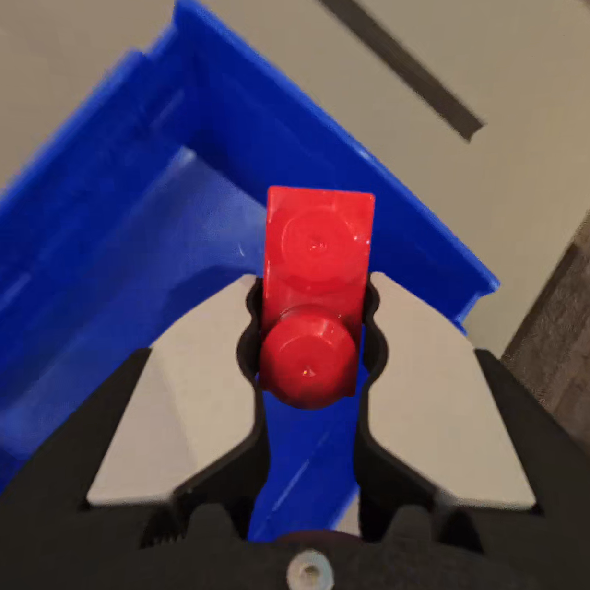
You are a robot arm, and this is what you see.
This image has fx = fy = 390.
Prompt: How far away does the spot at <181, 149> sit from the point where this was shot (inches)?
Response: Close to 10.7 inches.

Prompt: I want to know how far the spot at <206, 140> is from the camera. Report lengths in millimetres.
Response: The spot at <206, 140> sits about 274 millimetres away.

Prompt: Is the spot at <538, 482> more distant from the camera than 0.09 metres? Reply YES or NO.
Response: NO

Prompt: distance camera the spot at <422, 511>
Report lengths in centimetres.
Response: I'd estimate 5.7 centimetres.

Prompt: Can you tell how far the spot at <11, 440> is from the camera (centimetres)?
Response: Somewhere near 25.4 centimetres.

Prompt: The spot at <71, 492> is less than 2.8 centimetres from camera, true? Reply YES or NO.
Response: NO

